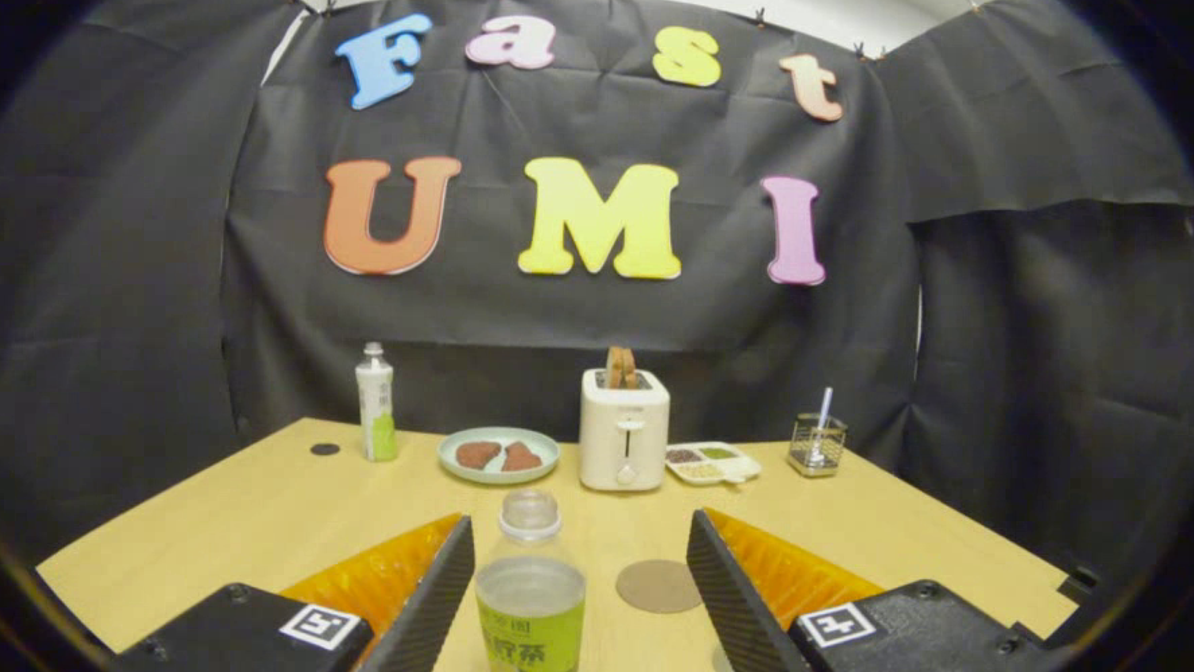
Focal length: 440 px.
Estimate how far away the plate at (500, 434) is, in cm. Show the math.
Physical span ≈ 20.1 cm
Edge pixels: (439, 455), (559, 455)
Apparent span = 559 − 439 = 120 px
Distance from the camera = focal length × physical span / apparent span = 440 × 20.1 / 120 = 73.7 cm
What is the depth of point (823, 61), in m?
0.931
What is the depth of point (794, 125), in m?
0.930
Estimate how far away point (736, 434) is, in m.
0.943
